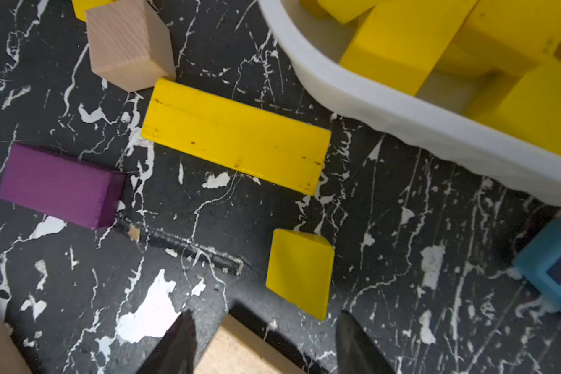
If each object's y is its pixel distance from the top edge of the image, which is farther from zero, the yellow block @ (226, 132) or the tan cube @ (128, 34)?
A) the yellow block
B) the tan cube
A) the yellow block
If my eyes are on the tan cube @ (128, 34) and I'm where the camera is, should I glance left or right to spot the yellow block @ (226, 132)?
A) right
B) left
A) right
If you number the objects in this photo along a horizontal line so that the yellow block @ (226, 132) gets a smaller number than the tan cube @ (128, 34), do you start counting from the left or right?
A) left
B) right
B) right
